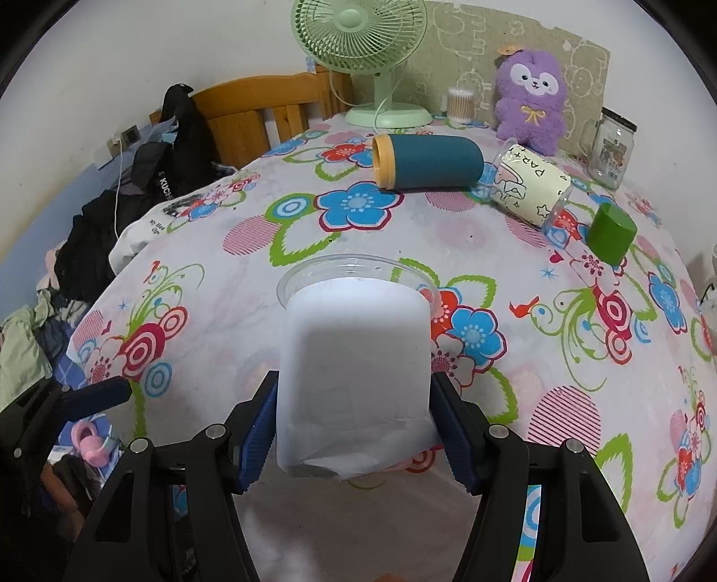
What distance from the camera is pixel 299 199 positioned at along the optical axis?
0.27 metres

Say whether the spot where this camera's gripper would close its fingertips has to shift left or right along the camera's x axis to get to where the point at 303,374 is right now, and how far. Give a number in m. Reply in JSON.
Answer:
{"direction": "left", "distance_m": 0.018}

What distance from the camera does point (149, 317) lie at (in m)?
0.19

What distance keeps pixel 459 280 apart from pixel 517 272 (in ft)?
0.17

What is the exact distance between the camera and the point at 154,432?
12.8 cm

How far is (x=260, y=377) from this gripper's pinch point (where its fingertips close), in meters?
0.06

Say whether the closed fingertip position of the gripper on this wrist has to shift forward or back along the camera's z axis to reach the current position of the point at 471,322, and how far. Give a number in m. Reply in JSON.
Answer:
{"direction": "forward", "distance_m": 0.034}

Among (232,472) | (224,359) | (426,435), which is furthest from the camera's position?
(224,359)

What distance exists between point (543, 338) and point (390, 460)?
5.44 inches

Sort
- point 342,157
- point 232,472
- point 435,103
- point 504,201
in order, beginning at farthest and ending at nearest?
point 435,103
point 342,157
point 504,201
point 232,472

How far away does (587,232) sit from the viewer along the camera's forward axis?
0.22 meters

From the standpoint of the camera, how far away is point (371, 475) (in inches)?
4.54

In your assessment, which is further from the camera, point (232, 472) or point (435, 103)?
point (435, 103)

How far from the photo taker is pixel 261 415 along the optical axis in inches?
3.32

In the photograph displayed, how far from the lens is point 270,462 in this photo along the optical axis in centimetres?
12.1

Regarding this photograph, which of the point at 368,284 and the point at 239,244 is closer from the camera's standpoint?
the point at 368,284

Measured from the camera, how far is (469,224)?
223 mm

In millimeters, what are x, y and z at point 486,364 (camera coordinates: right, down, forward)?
(76, 33, 146)

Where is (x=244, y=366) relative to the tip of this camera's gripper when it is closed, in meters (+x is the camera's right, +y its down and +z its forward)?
(-0.070, 0.000, 0.028)

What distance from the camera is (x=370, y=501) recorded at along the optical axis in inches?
4.22

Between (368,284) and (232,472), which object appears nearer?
(232,472)

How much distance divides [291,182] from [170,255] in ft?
0.53

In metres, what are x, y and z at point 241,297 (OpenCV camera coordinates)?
(-0.084, -0.007, 0.191)

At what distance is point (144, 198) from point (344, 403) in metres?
0.94

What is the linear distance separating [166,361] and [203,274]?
0.08 m

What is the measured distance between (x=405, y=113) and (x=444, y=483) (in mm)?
535

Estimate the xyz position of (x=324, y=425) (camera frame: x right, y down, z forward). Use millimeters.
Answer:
(-10, 37, 79)
